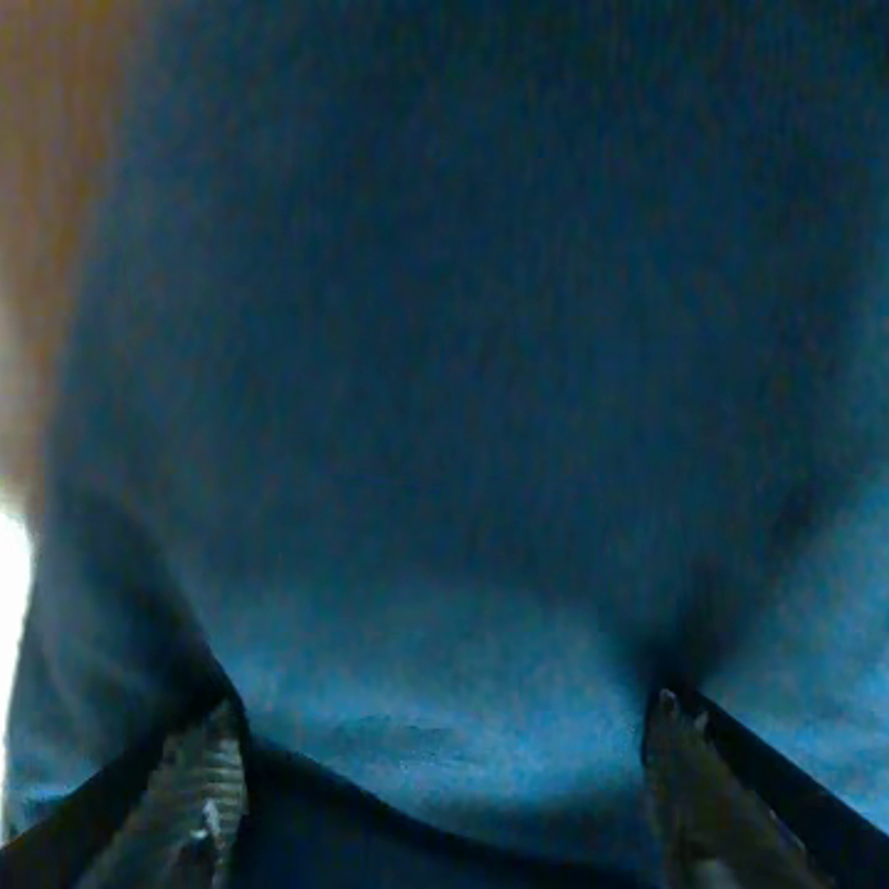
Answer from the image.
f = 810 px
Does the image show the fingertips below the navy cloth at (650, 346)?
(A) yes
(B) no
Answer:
A
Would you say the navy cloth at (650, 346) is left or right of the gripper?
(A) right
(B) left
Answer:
A
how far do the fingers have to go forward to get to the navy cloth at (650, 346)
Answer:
23 mm.
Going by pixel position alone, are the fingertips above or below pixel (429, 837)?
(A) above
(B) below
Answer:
A
